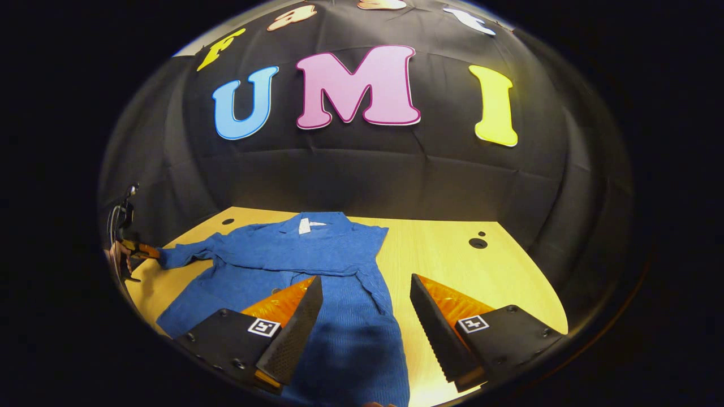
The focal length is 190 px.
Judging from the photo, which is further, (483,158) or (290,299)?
(483,158)

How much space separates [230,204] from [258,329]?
2.827ft

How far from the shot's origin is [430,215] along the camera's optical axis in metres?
0.56

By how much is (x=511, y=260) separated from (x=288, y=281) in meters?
0.52

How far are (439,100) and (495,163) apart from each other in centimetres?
26.6

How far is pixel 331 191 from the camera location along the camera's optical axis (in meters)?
0.57

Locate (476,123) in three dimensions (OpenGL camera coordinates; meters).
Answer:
(0.316, 0.268, -0.377)

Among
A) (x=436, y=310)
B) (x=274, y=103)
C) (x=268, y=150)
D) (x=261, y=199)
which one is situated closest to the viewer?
(x=436, y=310)

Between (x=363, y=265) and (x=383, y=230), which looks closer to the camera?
(x=363, y=265)

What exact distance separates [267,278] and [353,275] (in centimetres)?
17.7

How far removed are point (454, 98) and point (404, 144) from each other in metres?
0.22

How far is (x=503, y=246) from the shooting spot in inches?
15.34

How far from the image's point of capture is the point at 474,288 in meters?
0.27

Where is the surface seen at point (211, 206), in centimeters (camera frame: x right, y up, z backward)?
(-79.4, 1.0, -69.7)

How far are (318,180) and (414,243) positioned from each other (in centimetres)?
35.9

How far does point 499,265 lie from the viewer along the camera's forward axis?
319 millimetres

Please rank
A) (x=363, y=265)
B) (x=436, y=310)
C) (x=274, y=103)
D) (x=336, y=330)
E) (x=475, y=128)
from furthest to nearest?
1. (x=274, y=103)
2. (x=475, y=128)
3. (x=363, y=265)
4. (x=336, y=330)
5. (x=436, y=310)

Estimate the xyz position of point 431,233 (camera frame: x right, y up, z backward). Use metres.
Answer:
(0.198, -0.082, -0.492)

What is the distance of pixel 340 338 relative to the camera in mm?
188

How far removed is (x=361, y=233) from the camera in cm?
47.5

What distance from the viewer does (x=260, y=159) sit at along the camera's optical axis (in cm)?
54.1

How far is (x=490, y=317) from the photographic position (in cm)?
5.8

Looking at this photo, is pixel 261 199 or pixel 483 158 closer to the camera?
pixel 483 158
